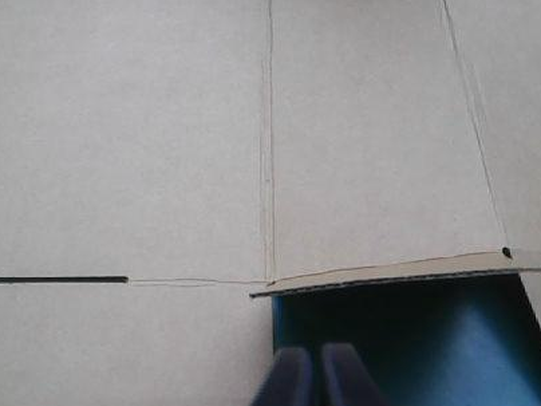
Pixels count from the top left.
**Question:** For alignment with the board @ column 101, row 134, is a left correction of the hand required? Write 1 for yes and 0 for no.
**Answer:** 1

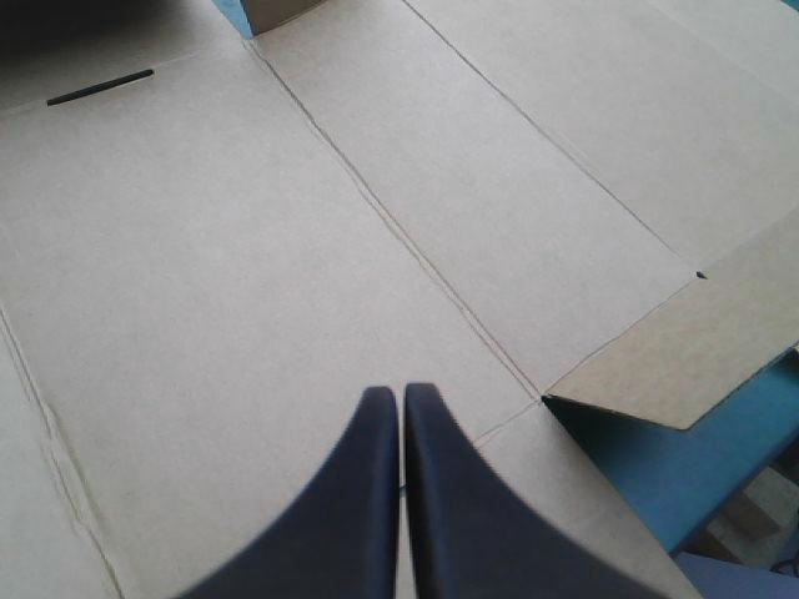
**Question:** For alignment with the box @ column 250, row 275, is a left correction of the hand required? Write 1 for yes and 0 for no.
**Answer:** 1

